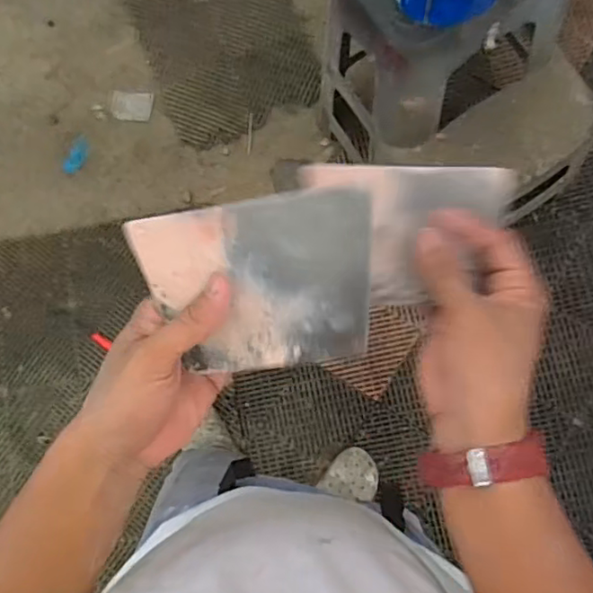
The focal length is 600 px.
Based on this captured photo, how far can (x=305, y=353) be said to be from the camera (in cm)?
36.0

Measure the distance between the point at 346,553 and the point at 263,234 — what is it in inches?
8.16

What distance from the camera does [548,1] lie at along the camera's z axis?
1.105m

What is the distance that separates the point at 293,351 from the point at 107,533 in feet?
0.541

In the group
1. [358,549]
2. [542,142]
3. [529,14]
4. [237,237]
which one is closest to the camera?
[237,237]

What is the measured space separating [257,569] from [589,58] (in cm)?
155.7

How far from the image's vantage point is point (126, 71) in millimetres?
1646

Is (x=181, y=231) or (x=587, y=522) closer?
(x=181, y=231)

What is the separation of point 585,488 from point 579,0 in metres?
1.139

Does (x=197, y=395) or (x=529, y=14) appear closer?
(x=197, y=395)

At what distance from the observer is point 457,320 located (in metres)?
0.381

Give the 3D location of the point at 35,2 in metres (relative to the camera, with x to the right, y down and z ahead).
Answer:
(-0.766, -0.858, 1.744)

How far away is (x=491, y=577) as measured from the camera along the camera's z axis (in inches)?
14.19

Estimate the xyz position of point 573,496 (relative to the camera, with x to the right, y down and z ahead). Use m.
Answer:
(0.616, 0.448, 1.364)

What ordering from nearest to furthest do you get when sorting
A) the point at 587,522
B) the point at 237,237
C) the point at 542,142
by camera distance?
the point at 237,237, the point at 542,142, the point at 587,522

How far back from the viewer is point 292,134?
1522mm

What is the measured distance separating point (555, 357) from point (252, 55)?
1035 millimetres

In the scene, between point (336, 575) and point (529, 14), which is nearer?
point (336, 575)

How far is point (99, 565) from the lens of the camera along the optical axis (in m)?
0.369

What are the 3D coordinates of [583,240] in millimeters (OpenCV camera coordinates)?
(669, -130, 1452)

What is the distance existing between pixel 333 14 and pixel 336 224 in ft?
2.760

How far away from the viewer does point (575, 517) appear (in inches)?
53.73

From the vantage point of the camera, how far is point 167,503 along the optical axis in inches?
28.13
